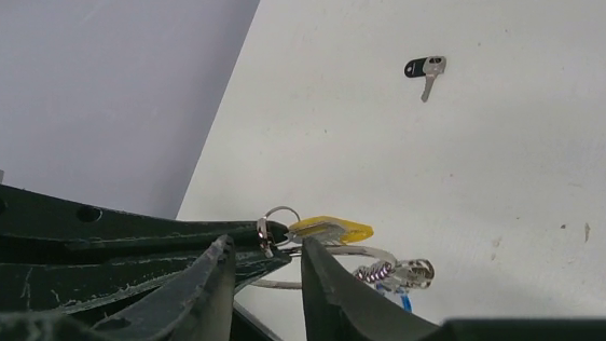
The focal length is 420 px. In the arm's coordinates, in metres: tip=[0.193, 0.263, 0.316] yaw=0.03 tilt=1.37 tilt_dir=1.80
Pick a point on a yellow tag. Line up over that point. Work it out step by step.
Yellow tag: at (329, 229)
Spot straight below the gripper: (531, 320)
Gap right in the picture ≈ 0.003 m
Gap up in the picture ≈ 0.013 m
Picture right, in the arm's axes = (cos(yaw), sin(yaw)) = (cos(0.03), sin(0.03)) = (1.000, 0.030)
Picture up, in the arm's axes = (-sin(yaw), cos(yaw)) = (-0.030, 1.000)
Move = gap right × picture right + gap up × picture up = 0.003 × (1.000, 0.030) + 0.013 × (-0.030, 1.000) = (0.003, 0.013) m
New position = tip + move = (0.193, 0.263) + (0.003, 0.013) = (0.196, 0.276) m
Length of the move = √(0.003² + 0.013²) = 0.013 m
Lined up before moving (within 0.02 m)? 0.013 < 0.02, so yes
